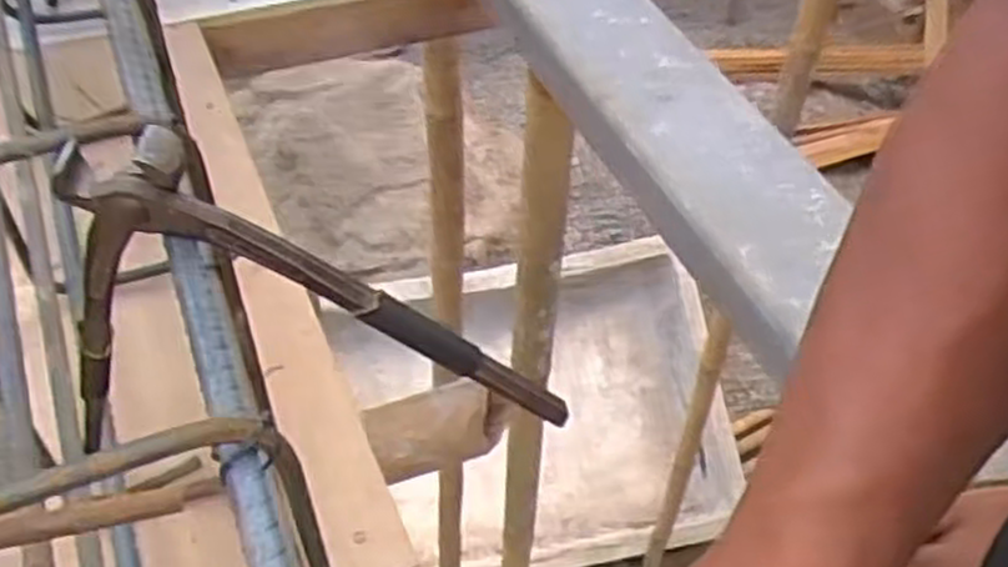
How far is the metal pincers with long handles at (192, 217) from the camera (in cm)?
38.5
